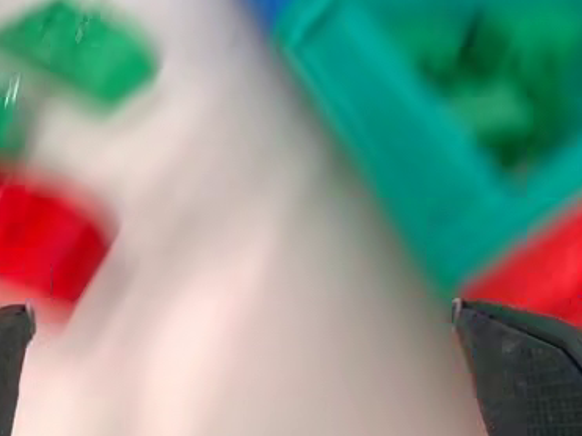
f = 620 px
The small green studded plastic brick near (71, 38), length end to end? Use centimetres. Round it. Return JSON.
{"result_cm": 5}
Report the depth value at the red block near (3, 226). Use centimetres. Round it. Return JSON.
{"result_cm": 17}
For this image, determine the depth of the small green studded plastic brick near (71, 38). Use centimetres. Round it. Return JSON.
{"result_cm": 23}
